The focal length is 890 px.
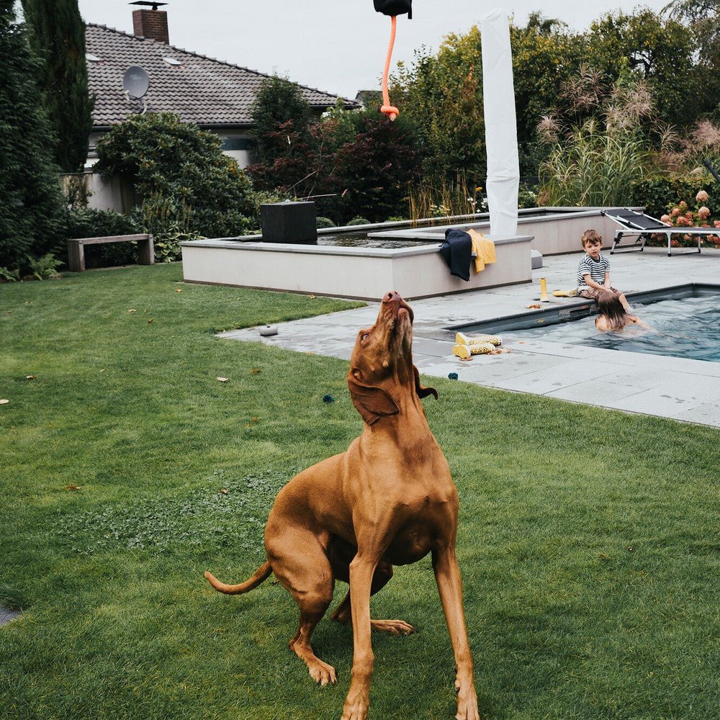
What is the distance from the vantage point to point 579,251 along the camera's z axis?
64.0 feet

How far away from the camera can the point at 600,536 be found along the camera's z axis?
4.44 metres

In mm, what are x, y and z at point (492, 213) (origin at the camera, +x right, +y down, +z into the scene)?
(2376, -2635, 15953)

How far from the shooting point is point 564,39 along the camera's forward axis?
41.0 m

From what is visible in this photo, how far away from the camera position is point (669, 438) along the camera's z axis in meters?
5.90

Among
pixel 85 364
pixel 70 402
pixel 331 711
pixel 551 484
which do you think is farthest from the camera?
pixel 85 364

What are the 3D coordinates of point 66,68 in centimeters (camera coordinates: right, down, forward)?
(-711, -708, 2150)

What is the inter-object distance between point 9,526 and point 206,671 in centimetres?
208

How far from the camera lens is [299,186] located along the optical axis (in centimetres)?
2491

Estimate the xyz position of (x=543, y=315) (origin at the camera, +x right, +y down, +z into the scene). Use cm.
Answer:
(239, -58, 1152)

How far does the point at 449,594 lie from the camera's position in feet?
9.62

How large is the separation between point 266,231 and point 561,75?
25003 mm

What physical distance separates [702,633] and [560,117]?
34170 mm

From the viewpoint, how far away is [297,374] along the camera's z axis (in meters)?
8.38

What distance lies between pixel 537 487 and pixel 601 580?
1.23 metres

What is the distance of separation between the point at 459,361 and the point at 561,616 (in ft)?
17.1

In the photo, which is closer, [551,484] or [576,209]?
[551,484]

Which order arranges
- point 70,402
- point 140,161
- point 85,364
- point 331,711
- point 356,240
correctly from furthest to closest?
point 140,161, point 356,240, point 85,364, point 70,402, point 331,711

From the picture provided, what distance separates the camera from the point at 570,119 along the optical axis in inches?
1431

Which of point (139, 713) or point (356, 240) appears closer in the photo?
point (139, 713)

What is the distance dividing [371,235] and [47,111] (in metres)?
7.98

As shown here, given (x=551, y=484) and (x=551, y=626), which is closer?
(x=551, y=626)

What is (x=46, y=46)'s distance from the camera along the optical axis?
21.0 metres
